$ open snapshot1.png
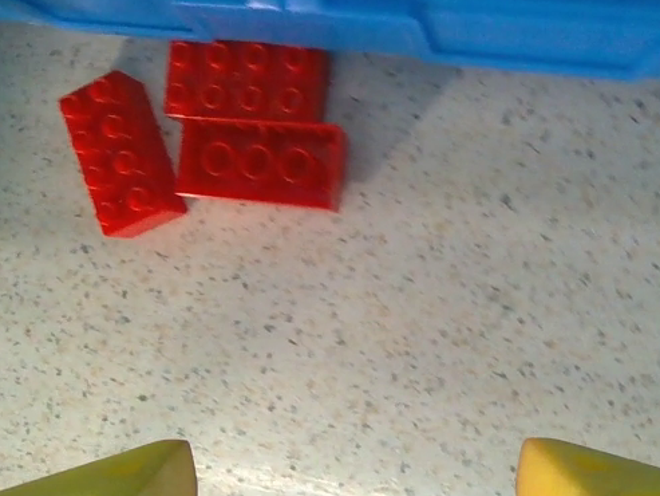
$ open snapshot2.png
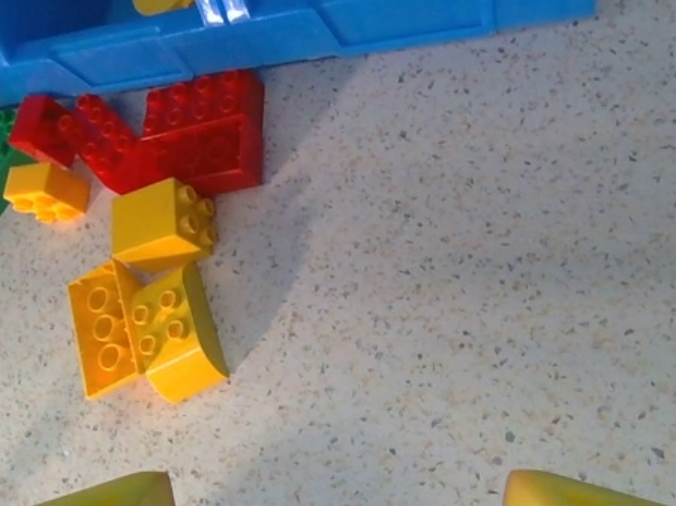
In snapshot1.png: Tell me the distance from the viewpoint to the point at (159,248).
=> 24 cm
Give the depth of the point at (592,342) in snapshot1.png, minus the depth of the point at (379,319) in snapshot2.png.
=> -6 cm
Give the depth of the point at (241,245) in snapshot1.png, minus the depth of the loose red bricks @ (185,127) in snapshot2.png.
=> -7 cm
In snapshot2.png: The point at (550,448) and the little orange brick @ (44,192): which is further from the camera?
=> The little orange brick @ (44,192)
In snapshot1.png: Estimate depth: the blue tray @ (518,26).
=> 16 cm
